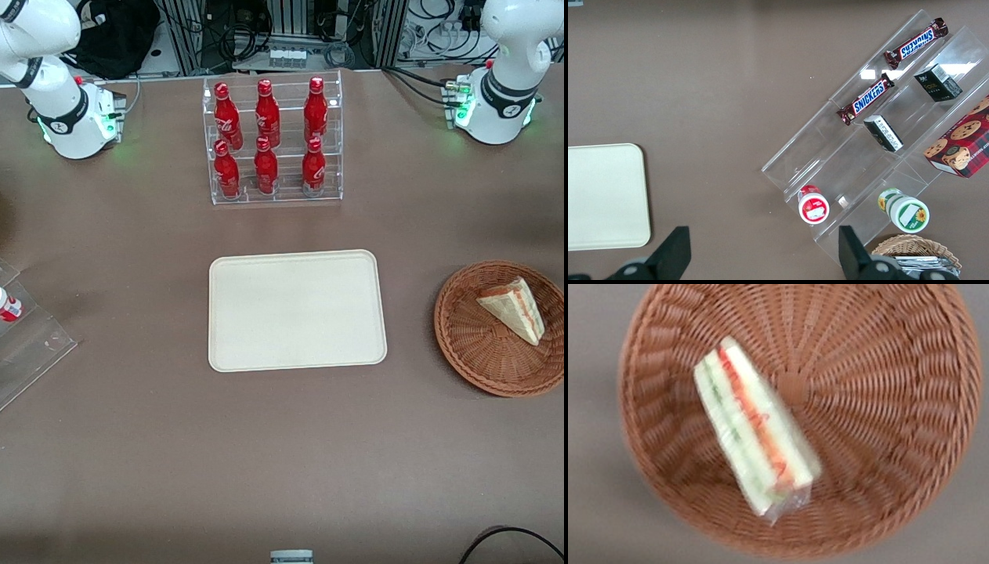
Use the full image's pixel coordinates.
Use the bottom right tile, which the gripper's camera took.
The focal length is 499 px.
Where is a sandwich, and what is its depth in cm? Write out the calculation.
Position in the image: (756, 430)
Edges: (722, 448), (784, 408)
Size in pixels = √((784 - 722)² + (448 - 408)²) = 74 px
Real size ≈ 5.6 cm
Distance from the camera = focal length × real size / size in pixels = 499 × 5.6 / 74 = 37.8 cm
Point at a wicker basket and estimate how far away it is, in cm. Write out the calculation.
Position in the image: (902, 321)
Edges: (649, 290), (952, 472)
Size in pixels = √((952 - 649)² + (472 - 290)²) = 353 px
Real size ≈ 28.9 cm
Distance from the camera = focal length × real size / size in pixels = 499 × 28.9 / 353 = 40.9 cm
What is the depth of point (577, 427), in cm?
48.9
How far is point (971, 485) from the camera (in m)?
0.470
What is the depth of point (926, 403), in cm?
42.9
